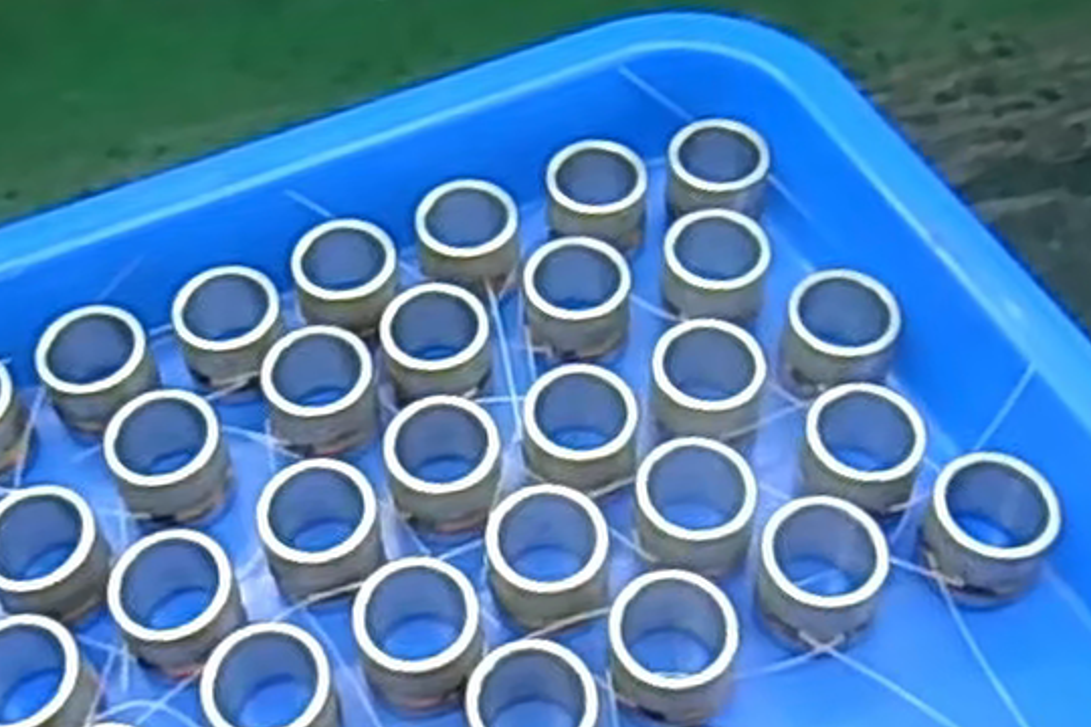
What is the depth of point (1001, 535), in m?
0.30
